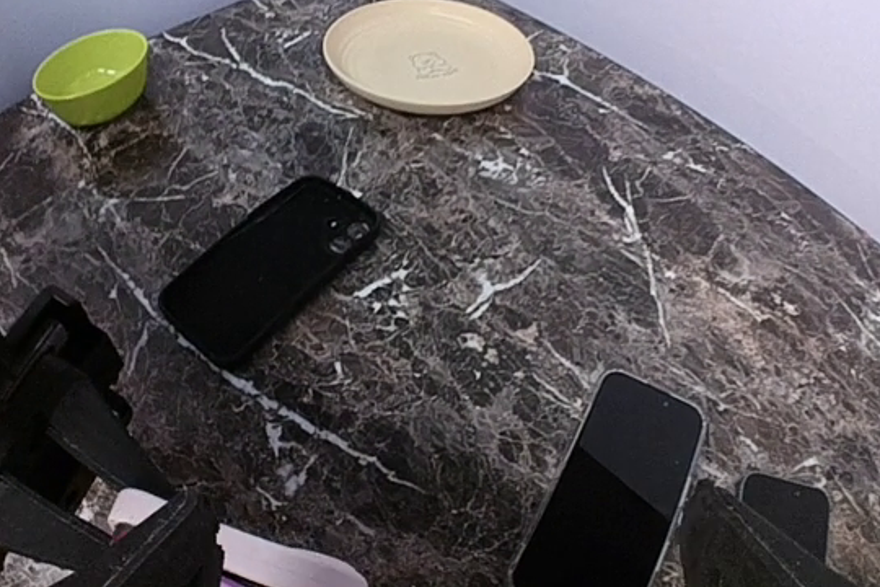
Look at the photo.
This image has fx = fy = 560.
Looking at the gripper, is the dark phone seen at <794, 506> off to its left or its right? Right
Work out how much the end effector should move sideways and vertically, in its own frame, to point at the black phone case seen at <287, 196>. Left 0.120 meters / down 0.050 meters
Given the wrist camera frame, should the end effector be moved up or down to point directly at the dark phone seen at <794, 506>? Down
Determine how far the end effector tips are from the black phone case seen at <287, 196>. Roughly 0.333 meters
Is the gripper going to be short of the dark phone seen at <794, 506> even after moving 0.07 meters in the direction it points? Yep
